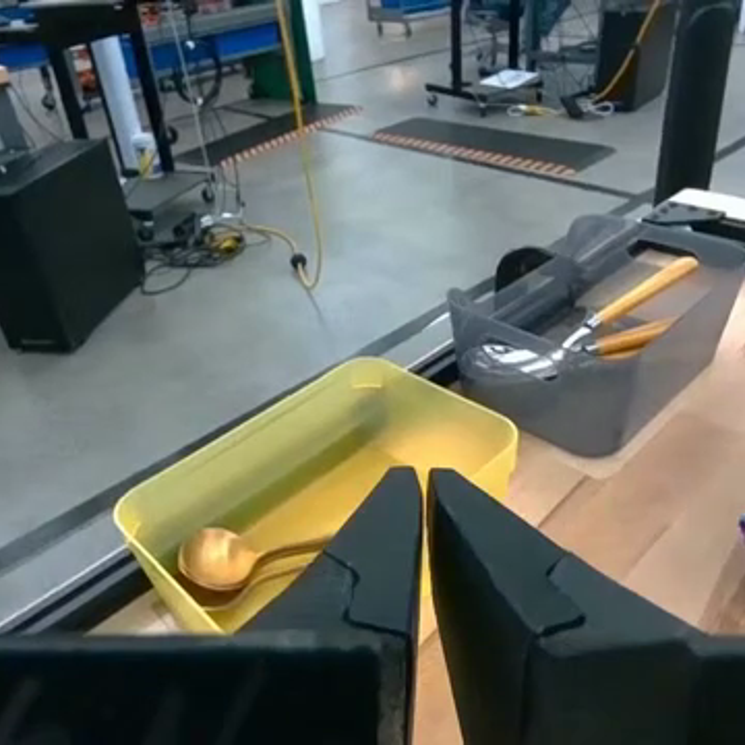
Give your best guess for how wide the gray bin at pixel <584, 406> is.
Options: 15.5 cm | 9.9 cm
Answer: 15.5 cm
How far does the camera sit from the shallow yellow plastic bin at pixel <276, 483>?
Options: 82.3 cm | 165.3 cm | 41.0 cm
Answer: 41.0 cm
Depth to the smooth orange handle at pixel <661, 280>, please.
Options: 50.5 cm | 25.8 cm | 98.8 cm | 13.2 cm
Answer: 50.5 cm
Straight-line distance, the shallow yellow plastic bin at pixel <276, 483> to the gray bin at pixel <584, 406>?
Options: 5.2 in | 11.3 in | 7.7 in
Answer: 7.7 in
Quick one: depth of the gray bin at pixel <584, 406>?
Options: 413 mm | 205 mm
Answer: 413 mm
